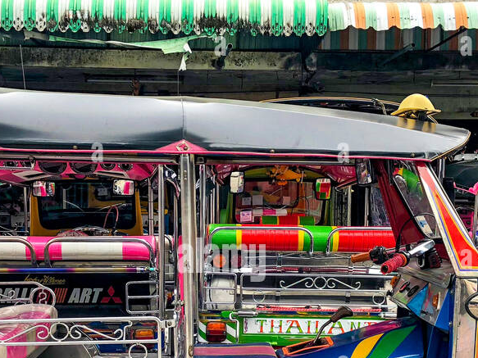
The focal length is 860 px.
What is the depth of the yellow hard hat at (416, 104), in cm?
451.6
